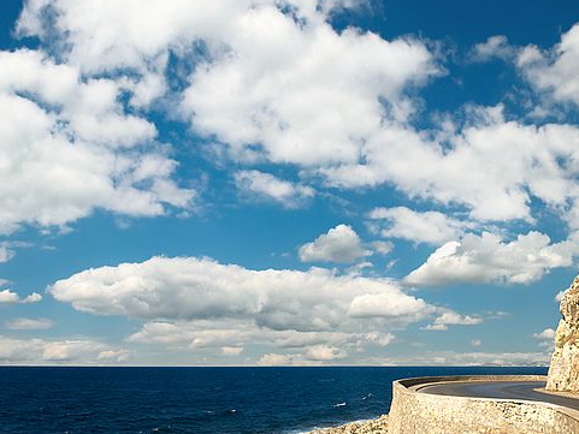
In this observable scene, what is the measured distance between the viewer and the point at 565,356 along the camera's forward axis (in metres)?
40.3

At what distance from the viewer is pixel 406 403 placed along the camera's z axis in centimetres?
3639

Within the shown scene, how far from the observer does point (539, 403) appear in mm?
28219

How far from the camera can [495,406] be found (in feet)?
97.4

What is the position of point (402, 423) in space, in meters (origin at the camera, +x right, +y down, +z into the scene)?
(6.54, 12.34, 36.43)

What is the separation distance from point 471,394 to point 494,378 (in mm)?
16564

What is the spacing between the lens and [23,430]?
73506 mm

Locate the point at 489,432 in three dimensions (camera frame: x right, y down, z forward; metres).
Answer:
(9.30, 10.23, 29.50)

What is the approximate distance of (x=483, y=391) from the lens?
4005 centimetres

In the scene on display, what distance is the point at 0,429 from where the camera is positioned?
7376 centimetres

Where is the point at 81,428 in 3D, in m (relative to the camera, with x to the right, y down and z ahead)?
(-27.85, 28.14, 76.19)

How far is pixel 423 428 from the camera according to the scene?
33505 mm

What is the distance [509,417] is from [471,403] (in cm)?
210

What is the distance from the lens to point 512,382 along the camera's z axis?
49.7 meters

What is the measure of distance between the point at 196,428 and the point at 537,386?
4652cm
